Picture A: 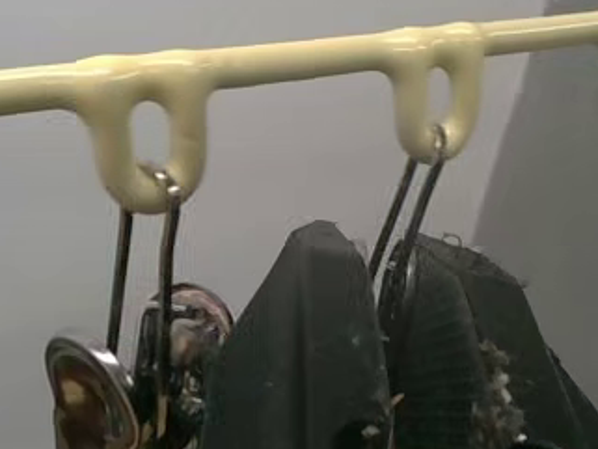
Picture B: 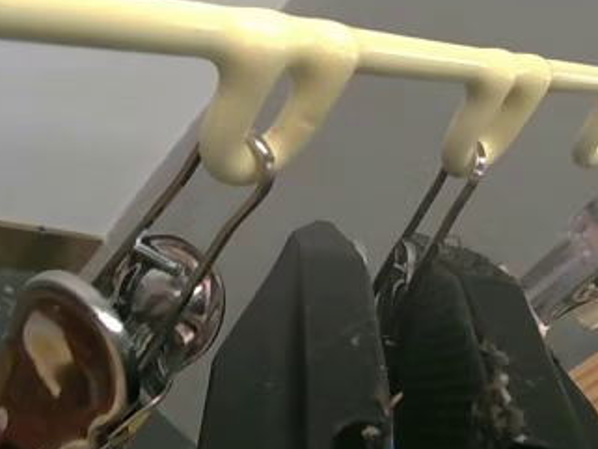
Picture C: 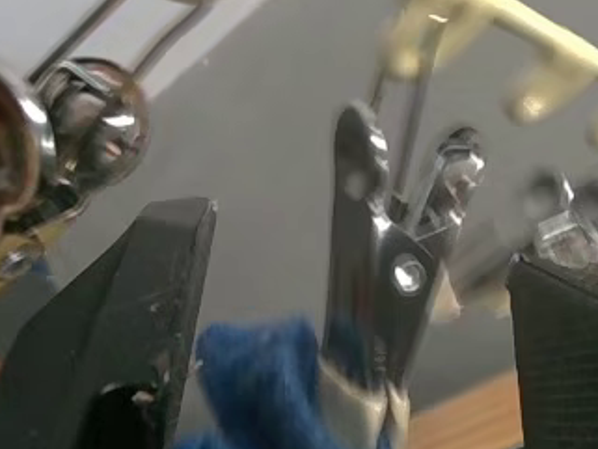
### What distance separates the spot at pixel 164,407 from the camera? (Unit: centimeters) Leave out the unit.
6.4

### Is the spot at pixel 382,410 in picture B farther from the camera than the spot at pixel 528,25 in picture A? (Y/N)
N

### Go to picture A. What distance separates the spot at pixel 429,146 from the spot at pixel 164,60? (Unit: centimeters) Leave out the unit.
4.1

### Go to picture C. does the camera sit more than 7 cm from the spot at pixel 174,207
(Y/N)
Y

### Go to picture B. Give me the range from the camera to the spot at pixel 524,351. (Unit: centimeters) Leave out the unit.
7.2

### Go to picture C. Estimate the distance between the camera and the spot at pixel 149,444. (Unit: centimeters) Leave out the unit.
6.4

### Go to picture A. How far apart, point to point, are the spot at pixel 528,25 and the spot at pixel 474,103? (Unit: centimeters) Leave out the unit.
1.7

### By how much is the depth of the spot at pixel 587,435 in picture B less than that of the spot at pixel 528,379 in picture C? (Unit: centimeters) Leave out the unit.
2.6

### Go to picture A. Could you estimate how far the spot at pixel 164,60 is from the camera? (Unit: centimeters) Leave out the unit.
9.4

